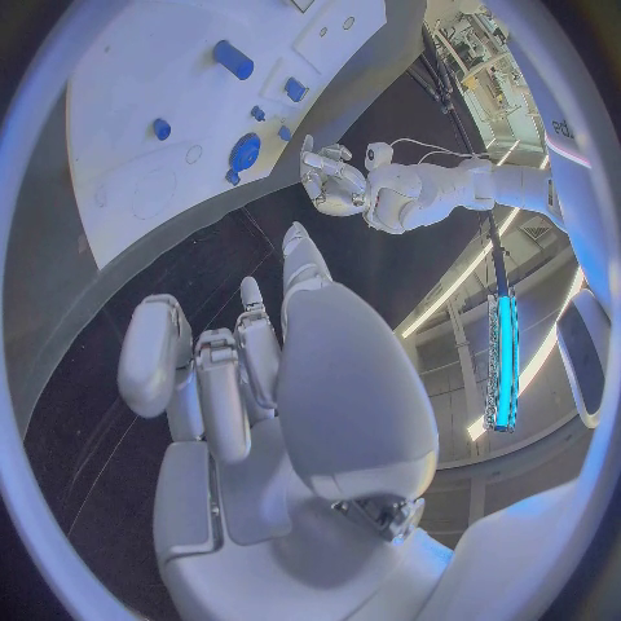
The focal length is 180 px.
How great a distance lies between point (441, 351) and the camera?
2090 mm

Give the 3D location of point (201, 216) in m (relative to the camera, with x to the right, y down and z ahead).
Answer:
(-0.202, -0.146, 0.287)

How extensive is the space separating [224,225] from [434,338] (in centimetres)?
280.3

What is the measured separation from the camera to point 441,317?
2.10 meters

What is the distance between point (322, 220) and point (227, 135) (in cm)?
86.5

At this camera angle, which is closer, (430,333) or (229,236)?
(229,236)

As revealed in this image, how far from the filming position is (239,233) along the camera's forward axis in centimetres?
93.5

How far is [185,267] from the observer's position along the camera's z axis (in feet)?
2.31

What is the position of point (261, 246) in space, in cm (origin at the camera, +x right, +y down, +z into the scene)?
(-25.9, -31.0, 101.6)

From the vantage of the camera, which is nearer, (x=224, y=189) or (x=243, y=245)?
(x=224, y=189)

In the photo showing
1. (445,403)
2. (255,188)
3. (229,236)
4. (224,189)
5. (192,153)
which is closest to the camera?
(192,153)

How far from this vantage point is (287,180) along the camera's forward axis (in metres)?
0.55

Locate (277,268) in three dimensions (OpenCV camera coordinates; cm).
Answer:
(-16.5, -20.4, 104.7)

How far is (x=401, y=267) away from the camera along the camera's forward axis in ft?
3.43

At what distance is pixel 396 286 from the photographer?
1.09 m

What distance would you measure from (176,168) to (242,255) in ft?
2.60

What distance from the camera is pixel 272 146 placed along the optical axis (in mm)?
300

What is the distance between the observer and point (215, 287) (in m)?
0.79

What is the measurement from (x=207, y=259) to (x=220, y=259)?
0.07 m

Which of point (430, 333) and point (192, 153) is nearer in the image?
point (192, 153)

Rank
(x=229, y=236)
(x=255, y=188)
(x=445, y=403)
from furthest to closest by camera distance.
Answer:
1. (x=445, y=403)
2. (x=229, y=236)
3. (x=255, y=188)

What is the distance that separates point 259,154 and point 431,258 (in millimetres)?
1210

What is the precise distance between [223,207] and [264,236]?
728 millimetres
